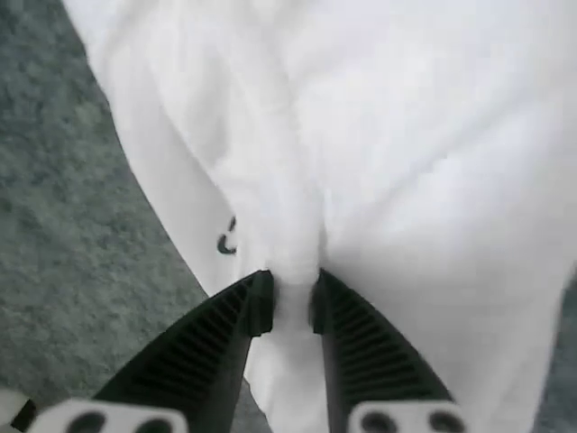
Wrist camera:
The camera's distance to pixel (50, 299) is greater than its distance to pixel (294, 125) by 2 in.
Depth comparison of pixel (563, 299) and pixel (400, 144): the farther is pixel (563, 299).
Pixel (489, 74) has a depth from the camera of 4 in.
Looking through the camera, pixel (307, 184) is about 4 in away.
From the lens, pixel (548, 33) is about 4 in away.
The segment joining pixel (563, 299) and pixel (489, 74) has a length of 3 in.
